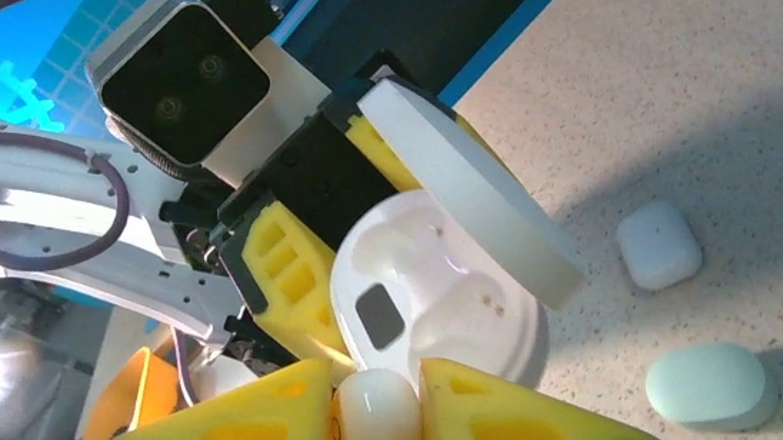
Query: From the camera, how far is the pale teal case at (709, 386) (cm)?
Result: Estimated at 28.4cm.
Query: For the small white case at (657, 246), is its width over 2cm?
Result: yes
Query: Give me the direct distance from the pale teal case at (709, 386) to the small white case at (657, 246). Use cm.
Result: roughly 9.7cm
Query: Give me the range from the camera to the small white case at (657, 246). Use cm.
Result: That's 35.7cm.
